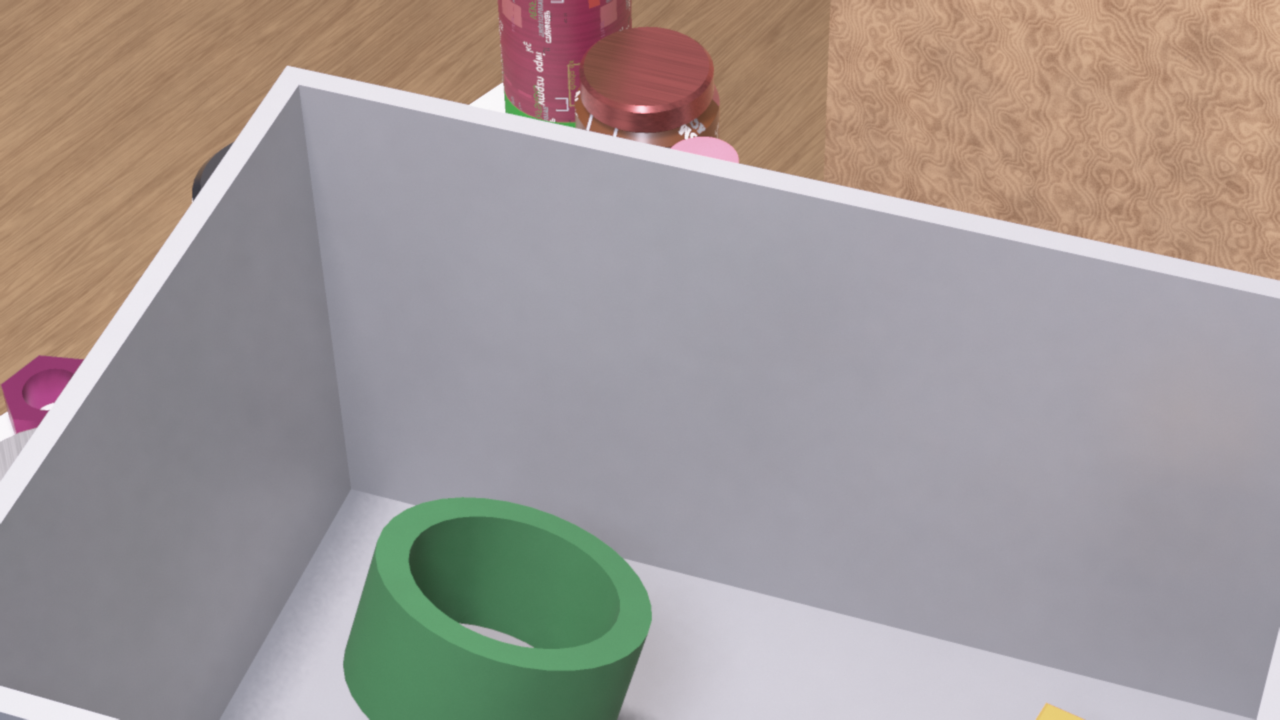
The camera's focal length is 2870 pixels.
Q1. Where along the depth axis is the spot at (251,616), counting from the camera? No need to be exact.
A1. The depth is 112 cm.

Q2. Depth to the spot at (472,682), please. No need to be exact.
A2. Depth: 96 cm.

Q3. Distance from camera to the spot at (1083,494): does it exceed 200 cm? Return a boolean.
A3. false

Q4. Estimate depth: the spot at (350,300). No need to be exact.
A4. 111 cm, roughly.

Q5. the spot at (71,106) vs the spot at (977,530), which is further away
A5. The spot at (71,106), by depth.

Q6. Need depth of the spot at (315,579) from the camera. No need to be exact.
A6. Its depth is about 116 cm.

